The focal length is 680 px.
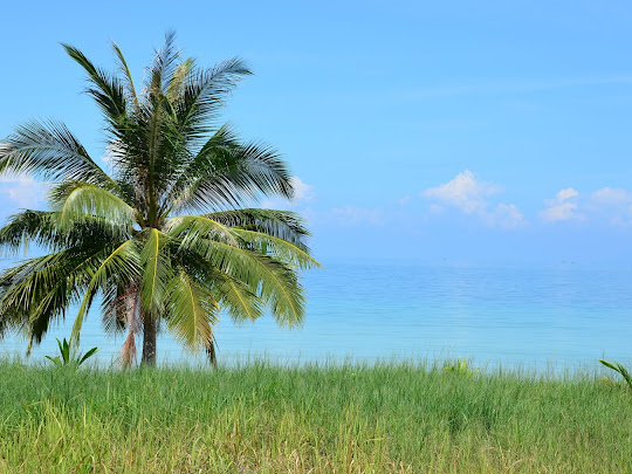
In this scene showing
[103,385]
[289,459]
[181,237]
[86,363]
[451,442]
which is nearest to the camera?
[289,459]

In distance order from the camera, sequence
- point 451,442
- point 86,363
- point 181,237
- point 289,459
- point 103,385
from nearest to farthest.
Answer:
1. point 289,459
2. point 451,442
3. point 103,385
4. point 86,363
5. point 181,237

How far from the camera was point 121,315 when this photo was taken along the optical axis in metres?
13.8

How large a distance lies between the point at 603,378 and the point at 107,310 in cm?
938

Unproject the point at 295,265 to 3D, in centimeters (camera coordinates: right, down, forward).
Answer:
(-39, 53, 1272)

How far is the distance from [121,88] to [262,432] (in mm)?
9205

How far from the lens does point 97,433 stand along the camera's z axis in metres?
6.00

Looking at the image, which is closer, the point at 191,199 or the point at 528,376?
the point at 528,376

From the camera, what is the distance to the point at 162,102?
12658 mm

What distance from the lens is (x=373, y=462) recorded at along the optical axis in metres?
5.51

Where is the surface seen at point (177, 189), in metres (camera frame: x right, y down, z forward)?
(-2.79, -0.97, 13.63)

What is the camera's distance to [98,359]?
10211 millimetres

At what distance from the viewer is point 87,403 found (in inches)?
278

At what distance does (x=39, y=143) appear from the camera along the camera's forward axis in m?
12.8

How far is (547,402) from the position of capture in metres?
8.49

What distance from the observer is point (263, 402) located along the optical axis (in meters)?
7.11

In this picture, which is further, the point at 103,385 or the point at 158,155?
the point at 158,155

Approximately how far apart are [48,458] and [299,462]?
6.58 ft

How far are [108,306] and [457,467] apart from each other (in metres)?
9.52

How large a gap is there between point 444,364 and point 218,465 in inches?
280

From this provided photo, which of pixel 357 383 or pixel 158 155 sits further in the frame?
pixel 158 155

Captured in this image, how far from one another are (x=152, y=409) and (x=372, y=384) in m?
3.24

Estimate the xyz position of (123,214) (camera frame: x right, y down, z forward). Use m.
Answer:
(-3.33, -0.38, 11.71)
